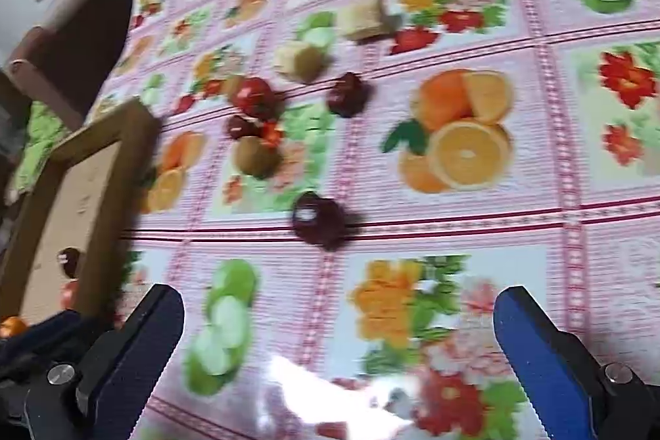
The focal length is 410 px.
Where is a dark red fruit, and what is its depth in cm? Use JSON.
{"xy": [319, 218], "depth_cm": 20.4}
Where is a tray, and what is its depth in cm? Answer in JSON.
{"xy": [87, 195], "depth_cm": 39.0}
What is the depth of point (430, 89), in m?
0.24
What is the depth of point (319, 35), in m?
0.34
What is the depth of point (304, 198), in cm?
21.4
